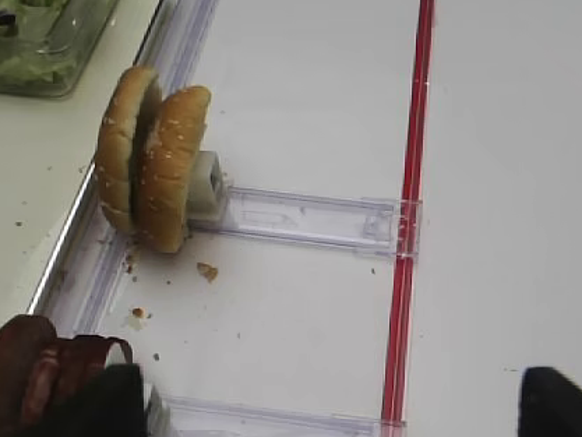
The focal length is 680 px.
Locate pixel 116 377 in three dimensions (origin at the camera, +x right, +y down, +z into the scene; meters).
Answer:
(-0.028, 0.026, 0.111)

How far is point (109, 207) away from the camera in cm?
34.6

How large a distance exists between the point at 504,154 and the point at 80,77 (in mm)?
288

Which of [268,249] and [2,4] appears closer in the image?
[268,249]

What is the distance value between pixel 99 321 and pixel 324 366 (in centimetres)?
12.2

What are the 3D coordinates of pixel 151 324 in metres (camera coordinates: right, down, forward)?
(-0.074, 0.056, 0.367)

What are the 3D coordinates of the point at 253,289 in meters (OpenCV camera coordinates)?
(-0.021, 0.039, 0.377)

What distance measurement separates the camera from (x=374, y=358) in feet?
1.15

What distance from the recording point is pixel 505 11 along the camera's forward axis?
0.51 m

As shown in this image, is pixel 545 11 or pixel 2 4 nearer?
pixel 2 4

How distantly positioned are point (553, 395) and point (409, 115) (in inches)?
14.36

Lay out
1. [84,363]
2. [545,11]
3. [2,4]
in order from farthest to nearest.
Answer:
[545,11] → [2,4] → [84,363]

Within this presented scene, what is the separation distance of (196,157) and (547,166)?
223mm

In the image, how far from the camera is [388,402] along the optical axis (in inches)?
13.27

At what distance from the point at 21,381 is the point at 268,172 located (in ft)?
0.64

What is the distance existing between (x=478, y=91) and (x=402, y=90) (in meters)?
0.05

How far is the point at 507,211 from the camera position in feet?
1.32

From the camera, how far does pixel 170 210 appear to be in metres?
0.34

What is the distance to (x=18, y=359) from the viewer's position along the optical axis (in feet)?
0.93

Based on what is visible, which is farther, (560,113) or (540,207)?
(560,113)

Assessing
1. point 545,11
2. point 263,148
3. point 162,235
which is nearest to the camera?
point 162,235

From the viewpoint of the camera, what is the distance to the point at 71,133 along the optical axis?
44.7cm

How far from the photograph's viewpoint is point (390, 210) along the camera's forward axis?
0.41m
